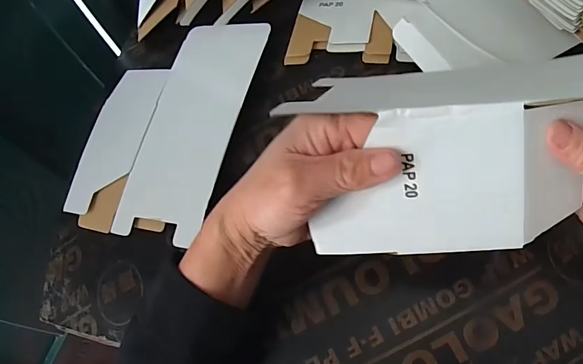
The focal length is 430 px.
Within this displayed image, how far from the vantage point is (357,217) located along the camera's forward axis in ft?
0.85

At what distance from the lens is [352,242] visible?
267 millimetres

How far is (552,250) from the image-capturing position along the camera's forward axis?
11.72 inches

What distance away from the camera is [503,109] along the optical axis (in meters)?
0.21

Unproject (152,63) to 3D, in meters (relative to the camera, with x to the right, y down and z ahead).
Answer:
(-0.183, -0.148, 0.509)

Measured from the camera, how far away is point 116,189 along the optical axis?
424 millimetres

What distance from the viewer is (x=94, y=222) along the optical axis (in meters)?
0.41

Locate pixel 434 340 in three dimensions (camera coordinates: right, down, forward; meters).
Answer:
(0.106, 0.124, 0.300)

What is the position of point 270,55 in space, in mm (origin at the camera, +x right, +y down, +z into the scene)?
(-27, -134, 447)

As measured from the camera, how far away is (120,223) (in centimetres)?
40.3

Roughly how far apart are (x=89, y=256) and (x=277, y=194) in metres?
0.28

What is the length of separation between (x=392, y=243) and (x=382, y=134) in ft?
0.23

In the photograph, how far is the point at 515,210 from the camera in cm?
22.3

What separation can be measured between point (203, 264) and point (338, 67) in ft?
0.81

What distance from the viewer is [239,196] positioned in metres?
0.26

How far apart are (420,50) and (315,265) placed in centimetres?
21.4
